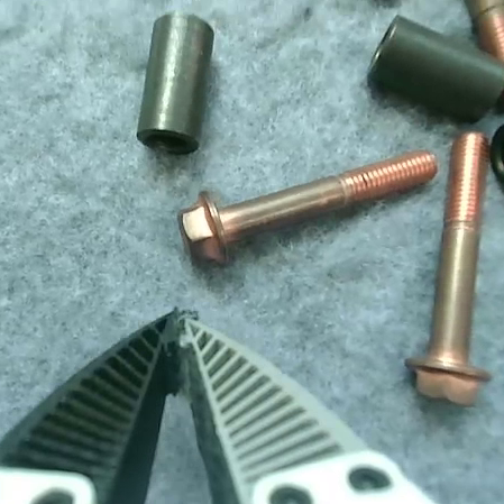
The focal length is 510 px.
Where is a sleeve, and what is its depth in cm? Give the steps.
Position in the image: (177, 82)
Edges: (166, 150), (188, 15)
Apparent size = √((188 - 166)² + (150 - 15)²) = 137 px
Actual size ≈ 3.7 cm
Distance from the camera = focal length · actual size / apparent size = 510 · 3.7 / 137 = 13.8 cm
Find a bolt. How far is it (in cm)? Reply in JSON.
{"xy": [300, 207], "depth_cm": 13.8}
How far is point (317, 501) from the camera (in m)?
0.070
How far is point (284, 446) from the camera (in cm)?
8.3
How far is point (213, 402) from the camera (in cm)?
9.5
